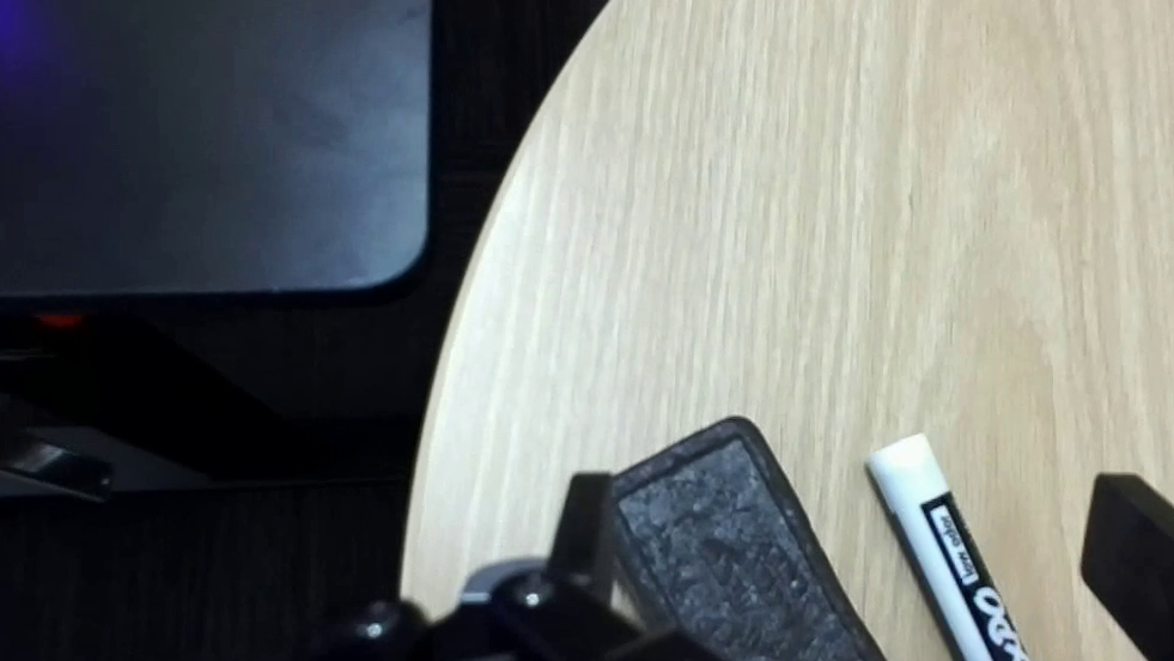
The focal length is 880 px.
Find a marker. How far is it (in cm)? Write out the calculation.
Location: (906, 471)
Edges: (923, 590), (982, 562)
Apparent span = sqrt((982 - 923)**2 + (590 - 562)**2) = 65 px
Real span ~ 1.8 cm
Distance = focal length * real span / apparent span = 880 * 1.8 / 65 = 24.4 cm
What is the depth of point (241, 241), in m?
0.25
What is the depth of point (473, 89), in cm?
111.9
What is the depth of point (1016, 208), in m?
0.29
